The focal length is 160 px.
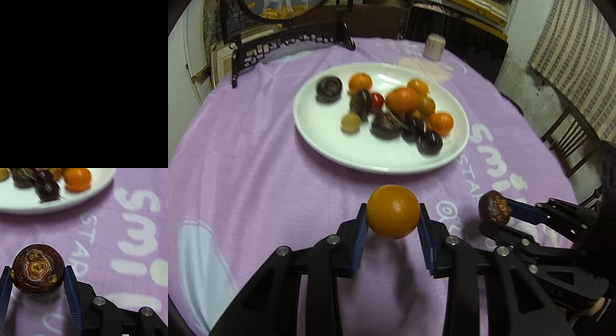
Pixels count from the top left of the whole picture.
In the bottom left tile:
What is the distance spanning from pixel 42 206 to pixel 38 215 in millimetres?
42

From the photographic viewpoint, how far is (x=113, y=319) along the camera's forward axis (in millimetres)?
74

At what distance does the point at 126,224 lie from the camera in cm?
20.2

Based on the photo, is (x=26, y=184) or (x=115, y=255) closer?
(x=115, y=255)

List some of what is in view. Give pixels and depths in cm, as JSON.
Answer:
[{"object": "dark brown-purple fruit", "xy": [38, 273], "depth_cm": 10.9}]

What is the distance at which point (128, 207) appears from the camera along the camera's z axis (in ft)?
0.709

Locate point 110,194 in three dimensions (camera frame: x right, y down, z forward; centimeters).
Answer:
(4.1, -8.1, 22.7)

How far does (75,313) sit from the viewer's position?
88mm

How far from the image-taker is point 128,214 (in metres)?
0.209

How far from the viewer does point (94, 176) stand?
0.234m

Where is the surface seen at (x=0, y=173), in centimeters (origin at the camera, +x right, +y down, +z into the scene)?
(-12.8, -12.4, 21.1)

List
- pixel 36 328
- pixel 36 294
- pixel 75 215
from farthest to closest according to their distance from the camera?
pixel 75 215
pixel 36 328
pixel 36 294

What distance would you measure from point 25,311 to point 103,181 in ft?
0.563

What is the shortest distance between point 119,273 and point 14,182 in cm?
19.2

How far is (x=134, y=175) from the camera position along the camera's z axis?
256mm

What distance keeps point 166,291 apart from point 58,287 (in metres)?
0.119

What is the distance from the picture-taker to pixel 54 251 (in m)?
0.120

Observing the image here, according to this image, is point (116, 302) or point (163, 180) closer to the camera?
point (116, 302)
